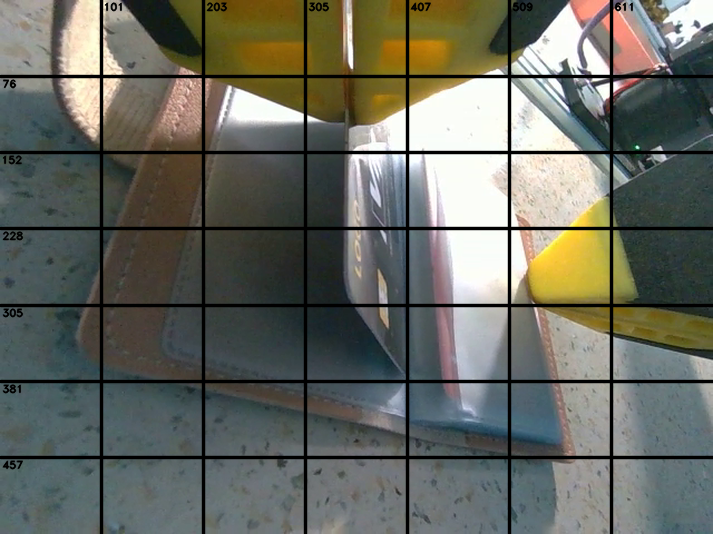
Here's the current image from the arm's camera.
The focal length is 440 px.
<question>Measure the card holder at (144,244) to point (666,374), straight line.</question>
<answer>32.4 centimeters</answer>
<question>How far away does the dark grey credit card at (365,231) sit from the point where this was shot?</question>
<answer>10.0 centimeters</answer>
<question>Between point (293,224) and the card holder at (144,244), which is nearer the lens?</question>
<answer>the card holder at (144,244)</answer>
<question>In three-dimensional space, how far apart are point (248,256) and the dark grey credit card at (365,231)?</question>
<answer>2.7 centimeters</answer>
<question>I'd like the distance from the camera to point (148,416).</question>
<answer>7.5 centimeters</answer>
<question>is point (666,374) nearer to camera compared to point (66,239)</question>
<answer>no</answer>
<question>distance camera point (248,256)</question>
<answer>9.8 centimeters</answer>
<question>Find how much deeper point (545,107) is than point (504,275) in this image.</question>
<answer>18.1 centimeters</answer>
